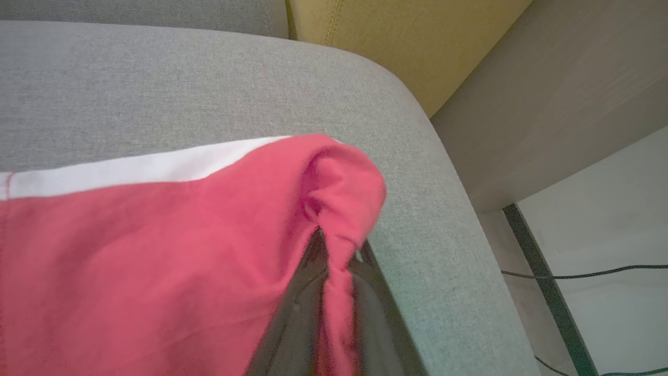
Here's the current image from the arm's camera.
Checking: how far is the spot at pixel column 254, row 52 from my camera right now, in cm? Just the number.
22.4
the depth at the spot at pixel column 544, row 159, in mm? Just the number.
445
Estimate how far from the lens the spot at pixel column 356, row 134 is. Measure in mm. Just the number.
205
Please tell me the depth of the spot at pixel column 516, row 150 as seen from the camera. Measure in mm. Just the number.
454
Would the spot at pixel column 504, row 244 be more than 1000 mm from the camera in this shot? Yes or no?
no
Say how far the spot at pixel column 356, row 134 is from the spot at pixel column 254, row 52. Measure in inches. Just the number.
4.7
